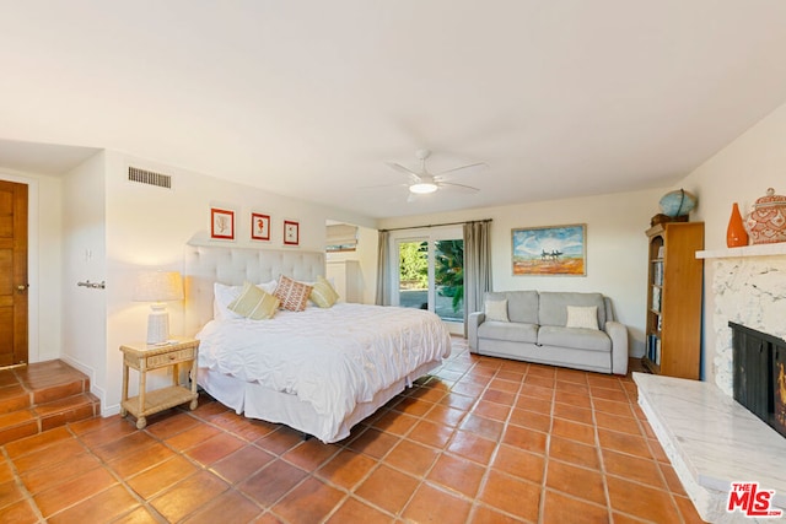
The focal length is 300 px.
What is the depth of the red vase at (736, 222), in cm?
220.3
